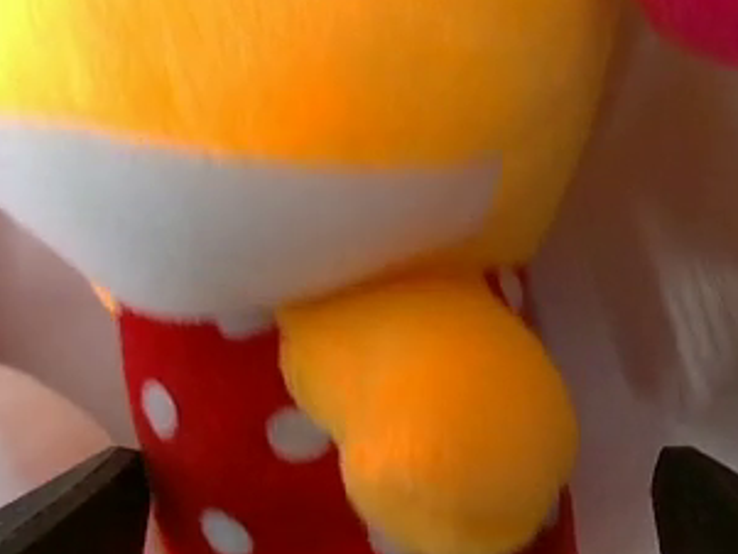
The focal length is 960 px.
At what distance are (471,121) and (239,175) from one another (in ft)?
0.081

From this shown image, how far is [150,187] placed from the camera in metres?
0.102

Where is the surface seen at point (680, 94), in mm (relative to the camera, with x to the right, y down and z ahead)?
(46, -27, 141)

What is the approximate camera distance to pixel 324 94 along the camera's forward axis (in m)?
0.097

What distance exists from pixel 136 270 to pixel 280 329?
0.018 metres

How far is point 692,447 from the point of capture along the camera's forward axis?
5.78 inches

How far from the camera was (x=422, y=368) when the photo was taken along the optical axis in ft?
0.341

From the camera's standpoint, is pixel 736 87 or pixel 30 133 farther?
pixel 736 87

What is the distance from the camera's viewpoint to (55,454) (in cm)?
16.7

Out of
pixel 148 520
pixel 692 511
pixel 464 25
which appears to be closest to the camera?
pixel 464 25

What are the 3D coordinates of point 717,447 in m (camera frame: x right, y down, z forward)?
(0.055, 0.027, 0.146)

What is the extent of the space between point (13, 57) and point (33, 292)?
133mm

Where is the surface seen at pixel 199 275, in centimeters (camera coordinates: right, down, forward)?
(-1.9, 0.0, 10.8)

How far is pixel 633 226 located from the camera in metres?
0.148

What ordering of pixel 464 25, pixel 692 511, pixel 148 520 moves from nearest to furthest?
1. pixel 464 25
2. pixel 692 511
3. pixel 148 520

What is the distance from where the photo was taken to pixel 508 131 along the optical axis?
103mm

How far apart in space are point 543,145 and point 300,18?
3.1cm

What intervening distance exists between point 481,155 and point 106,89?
0.039 metres

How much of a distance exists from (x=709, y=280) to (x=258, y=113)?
0.265 ft

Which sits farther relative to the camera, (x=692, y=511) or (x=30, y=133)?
(x=692, y=511)

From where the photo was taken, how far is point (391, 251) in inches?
4.21

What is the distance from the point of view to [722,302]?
5.67 inches
